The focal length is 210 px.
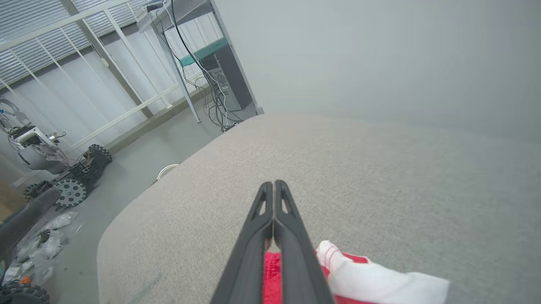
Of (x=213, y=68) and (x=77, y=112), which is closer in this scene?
(x=213, y=68)

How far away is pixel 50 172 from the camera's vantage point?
1339mm

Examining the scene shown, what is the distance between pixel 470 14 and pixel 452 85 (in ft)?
0.458

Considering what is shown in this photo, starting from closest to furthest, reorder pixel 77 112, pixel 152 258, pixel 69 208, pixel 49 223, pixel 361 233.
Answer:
pixel 361 233
pixel 152 258
pixel 49 223
pixel 69 208
pixel 77 112

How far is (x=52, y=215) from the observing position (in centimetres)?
120.8

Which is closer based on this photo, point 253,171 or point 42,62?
point 253,171

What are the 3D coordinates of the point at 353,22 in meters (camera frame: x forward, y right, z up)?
(0.496, 0.203, 0.360)

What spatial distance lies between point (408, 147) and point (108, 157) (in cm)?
200.6

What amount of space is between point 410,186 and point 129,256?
0.398 meters

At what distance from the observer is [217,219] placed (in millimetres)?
294

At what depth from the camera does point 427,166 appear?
0.232m

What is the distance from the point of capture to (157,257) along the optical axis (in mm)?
286

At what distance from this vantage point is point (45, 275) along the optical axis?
34.19 inches

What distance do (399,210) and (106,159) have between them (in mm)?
2005

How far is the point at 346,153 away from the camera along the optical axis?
0.984ft

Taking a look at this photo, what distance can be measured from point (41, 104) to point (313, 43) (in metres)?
2.044

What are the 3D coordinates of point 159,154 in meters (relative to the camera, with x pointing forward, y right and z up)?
(1.435, -0.769, 0.107)

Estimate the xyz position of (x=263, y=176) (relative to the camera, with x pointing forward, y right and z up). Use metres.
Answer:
(0.328, -0.012, -0.010)

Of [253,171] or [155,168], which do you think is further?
[155,168]

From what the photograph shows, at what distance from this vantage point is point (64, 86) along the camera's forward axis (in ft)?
5.048

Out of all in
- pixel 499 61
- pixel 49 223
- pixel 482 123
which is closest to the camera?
pixel 499 61

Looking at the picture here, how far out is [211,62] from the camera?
1.314 metres

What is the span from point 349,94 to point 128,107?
6.455ft
